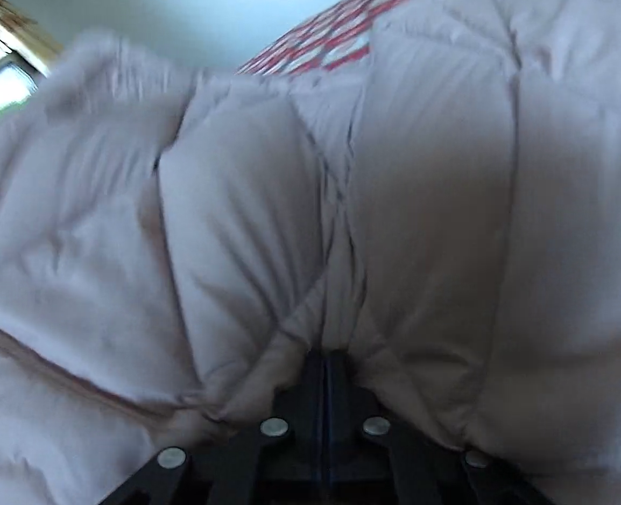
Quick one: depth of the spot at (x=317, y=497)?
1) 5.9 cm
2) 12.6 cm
1)
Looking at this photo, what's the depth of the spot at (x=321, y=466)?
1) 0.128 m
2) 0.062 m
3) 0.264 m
2)
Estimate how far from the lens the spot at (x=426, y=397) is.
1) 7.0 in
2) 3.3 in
2)
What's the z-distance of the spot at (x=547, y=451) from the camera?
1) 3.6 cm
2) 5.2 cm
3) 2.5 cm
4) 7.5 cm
2)
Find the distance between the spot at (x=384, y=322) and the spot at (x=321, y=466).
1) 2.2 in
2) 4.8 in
1)
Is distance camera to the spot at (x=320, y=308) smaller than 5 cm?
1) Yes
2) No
2)
